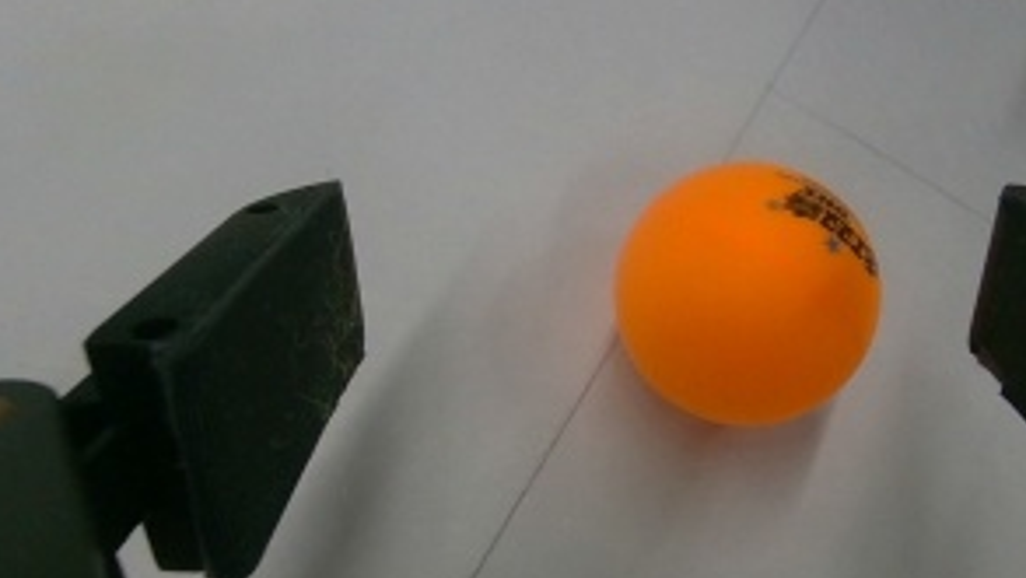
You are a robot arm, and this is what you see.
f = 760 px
How wide should I open the fingers to get around the orange ball (millimetres)? No need to be exact. 37 millimetres or so.
